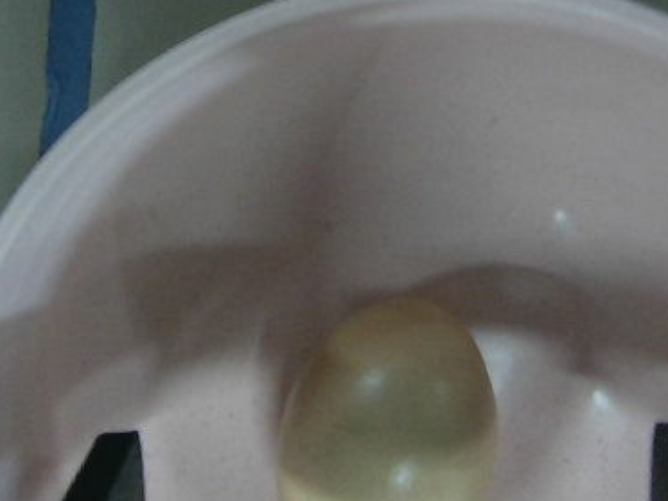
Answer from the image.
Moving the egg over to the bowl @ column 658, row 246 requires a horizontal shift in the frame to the right.
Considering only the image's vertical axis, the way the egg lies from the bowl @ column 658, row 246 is down.
